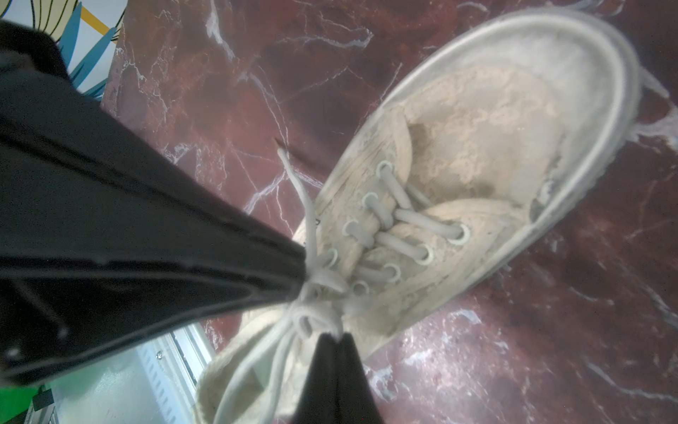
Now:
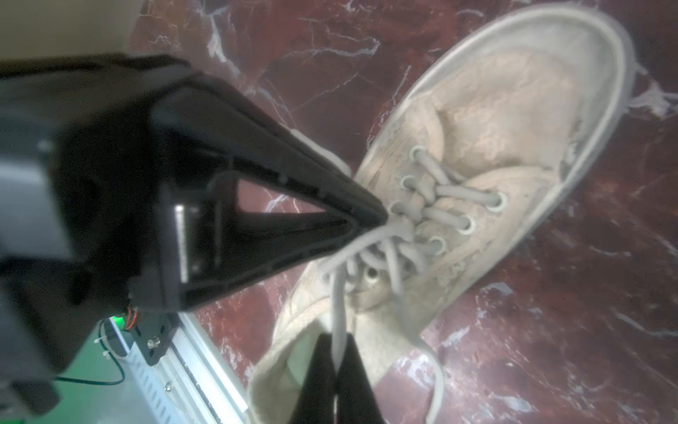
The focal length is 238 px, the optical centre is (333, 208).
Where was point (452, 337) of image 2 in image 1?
[414, 356]
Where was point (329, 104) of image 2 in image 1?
[317, 98]
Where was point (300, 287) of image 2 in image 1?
hidden
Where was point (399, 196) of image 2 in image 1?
[357, 215]
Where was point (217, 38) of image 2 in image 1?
[215, 16]
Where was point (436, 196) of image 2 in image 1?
[395, 221]
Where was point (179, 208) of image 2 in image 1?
moved
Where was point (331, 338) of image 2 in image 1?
moved
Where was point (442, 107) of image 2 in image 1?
[416, 121]
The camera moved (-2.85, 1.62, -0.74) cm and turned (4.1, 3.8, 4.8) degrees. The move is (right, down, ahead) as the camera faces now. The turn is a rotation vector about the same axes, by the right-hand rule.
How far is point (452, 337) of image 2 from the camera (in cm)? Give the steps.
Same point in image 1: (414, 356)
Lens distortion: small, but non-square pixels can throw off triangulation
Depth by eye ≈ 15.8 cm
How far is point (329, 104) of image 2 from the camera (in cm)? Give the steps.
Same point in image 1: (317, 98)
Lens distortion: small, but non-square pixels can throw off triangulation
Depth by eye ≈ 20.1 cm
